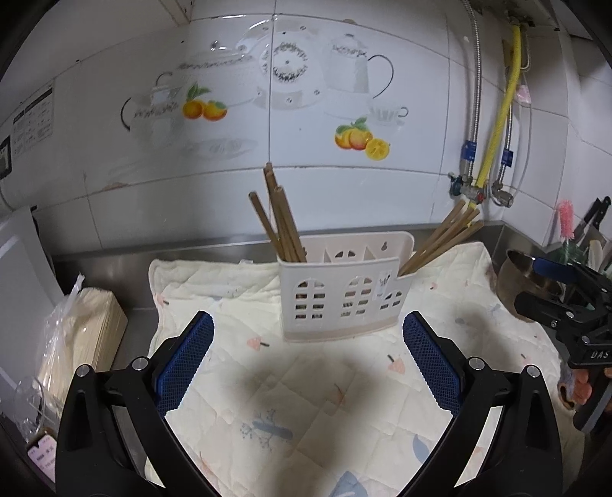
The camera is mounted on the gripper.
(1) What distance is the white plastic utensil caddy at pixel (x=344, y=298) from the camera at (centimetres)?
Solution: 29.5
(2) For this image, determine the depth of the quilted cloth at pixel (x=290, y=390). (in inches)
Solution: 10.2
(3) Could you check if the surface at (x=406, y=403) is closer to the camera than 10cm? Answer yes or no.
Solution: No.
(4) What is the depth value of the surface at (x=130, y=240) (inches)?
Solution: 12.8
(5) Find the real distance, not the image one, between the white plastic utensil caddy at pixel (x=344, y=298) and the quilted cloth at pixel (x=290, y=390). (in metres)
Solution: 0.139
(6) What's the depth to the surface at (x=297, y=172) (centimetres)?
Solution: 34.8
